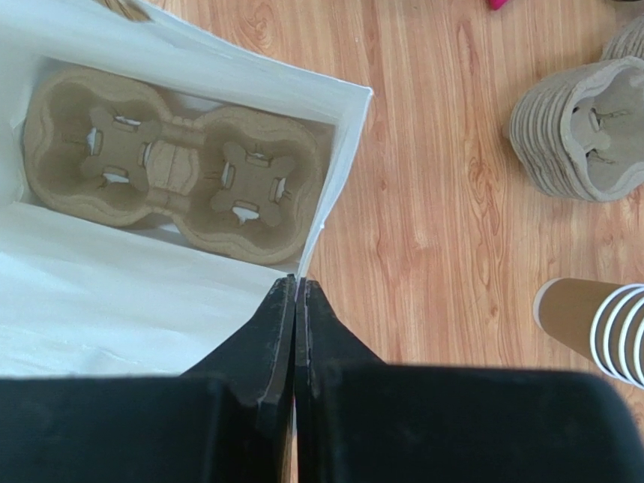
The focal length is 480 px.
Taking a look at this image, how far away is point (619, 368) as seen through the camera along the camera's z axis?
42.1cm

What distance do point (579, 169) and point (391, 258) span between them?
175 millimetres

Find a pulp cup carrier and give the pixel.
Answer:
(176, 169)

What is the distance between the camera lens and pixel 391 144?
455mm

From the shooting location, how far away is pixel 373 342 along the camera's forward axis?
0.480 meters

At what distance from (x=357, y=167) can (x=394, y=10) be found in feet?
0.477

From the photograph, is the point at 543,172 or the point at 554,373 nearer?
the point at 554,373

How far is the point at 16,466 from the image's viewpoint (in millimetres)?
30

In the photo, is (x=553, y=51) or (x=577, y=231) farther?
(x=577, y=231)

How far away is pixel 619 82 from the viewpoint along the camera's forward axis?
418 millimetres

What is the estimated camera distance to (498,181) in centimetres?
49.5

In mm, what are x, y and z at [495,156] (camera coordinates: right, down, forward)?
(172, -85, 489)

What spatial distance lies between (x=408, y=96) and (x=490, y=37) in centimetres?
10.3

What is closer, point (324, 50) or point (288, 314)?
point (288, 314)

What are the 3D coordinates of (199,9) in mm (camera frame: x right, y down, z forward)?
(-101, -192, 389)

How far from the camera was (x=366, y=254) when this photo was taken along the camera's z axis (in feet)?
1.522

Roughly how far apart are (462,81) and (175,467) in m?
0.490

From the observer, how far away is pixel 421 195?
0.472m
